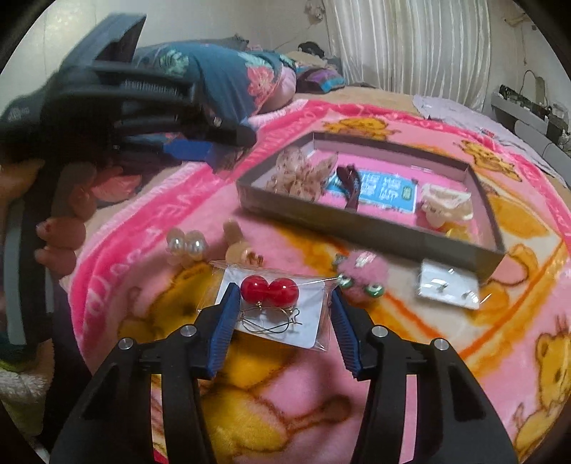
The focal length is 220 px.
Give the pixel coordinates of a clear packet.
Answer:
[286, 321]

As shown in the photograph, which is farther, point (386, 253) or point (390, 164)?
point (390, 164)

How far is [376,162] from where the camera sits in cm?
33.6

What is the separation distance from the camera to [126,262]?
0.739ft

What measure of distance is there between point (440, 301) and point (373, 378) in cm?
12.5

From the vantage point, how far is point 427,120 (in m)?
0.52

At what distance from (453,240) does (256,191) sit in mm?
202

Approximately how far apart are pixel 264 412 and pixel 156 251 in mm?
209

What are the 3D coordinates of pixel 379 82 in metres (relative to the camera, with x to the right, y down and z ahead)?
(1.131, -1.795, 1.938)

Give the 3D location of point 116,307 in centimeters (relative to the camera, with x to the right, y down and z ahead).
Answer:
(-17.7, 7.8, 17.3)

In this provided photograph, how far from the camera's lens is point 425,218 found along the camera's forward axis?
8.61 inches

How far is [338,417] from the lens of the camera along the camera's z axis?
94 millimetres

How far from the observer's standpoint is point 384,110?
1.878ft

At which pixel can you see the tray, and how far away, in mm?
(357,228), 193 mm

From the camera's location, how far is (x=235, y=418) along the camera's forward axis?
100mm

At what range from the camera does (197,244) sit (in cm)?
20.4

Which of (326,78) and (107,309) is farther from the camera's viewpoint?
(326,78)

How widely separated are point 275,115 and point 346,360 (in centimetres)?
64.3

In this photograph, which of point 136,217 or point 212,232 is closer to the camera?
point 212,232
